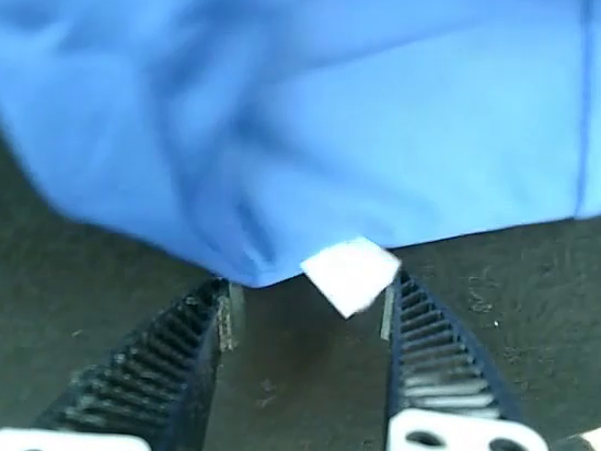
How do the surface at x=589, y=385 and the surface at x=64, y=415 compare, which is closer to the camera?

The surface at x=64, y=415, I think.

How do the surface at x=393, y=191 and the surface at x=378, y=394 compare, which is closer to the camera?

The surface at x=393, y=191, I think.

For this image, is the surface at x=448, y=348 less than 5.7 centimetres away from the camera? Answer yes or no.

No

